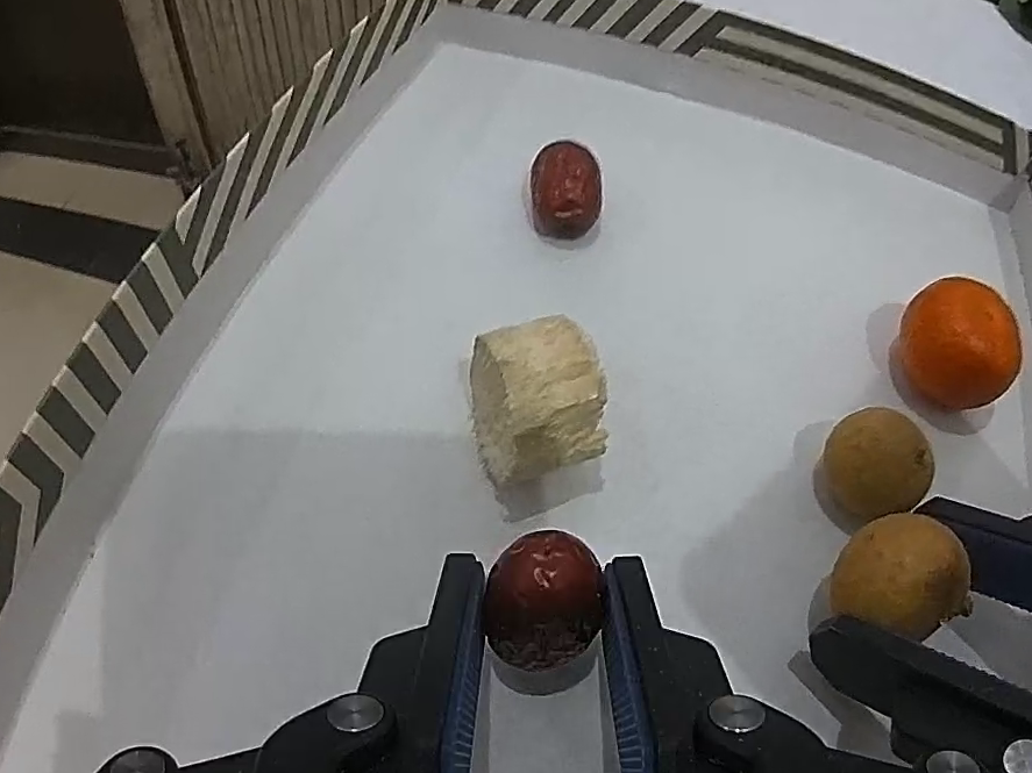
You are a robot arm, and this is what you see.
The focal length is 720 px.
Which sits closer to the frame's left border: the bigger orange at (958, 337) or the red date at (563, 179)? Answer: the red date
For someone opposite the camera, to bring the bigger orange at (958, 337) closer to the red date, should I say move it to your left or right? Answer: right
